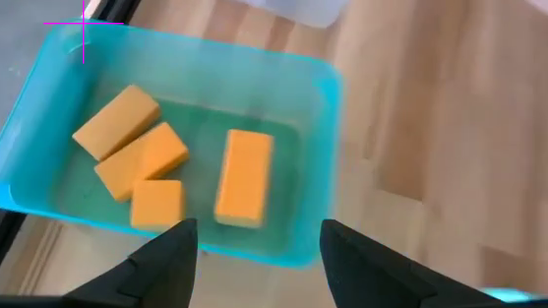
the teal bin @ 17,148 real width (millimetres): 129
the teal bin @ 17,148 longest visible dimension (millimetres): 191
